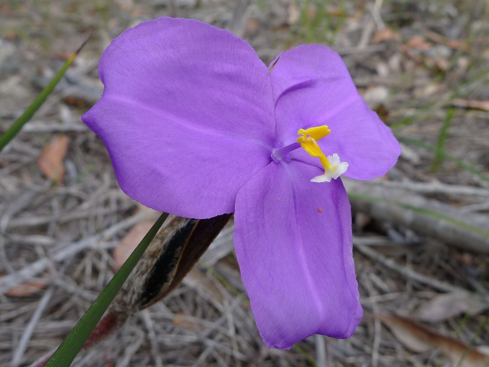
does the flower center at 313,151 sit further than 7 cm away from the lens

Yes.

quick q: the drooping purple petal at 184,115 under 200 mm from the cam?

Yes.

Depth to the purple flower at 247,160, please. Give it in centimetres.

8.8 cm.

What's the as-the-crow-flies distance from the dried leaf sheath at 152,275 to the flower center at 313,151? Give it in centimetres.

3.4 cm.

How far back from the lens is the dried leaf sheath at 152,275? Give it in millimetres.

85 mm.

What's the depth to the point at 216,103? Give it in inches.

3.4 in.

